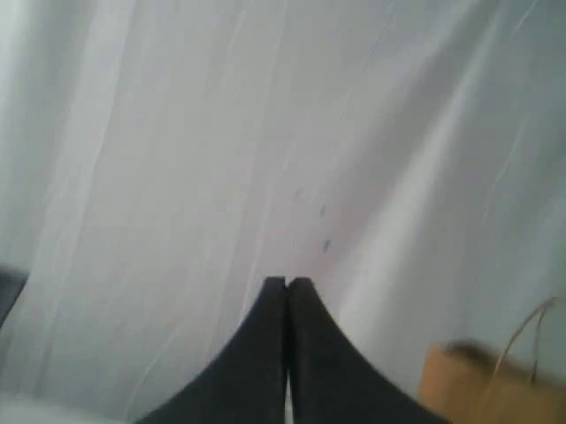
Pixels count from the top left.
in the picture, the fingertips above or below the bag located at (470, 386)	above
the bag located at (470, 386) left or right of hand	right
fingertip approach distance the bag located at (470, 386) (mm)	232
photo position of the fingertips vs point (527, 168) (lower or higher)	lower
